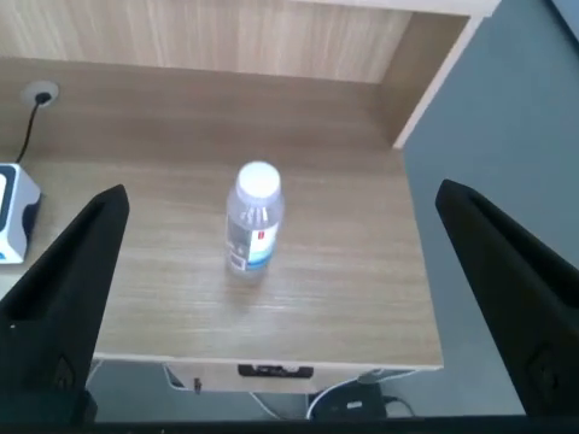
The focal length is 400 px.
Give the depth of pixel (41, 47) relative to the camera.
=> 61.5 cm.
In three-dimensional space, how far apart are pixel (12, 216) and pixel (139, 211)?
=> 15.4 cm.
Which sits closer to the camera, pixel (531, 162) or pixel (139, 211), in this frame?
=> Pixel (139, 211).
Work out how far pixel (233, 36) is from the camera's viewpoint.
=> 63.5 cm.
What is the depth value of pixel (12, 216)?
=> 44.5 cm.
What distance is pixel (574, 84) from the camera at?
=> 217.3 cm.
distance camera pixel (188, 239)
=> 53.3 cm.
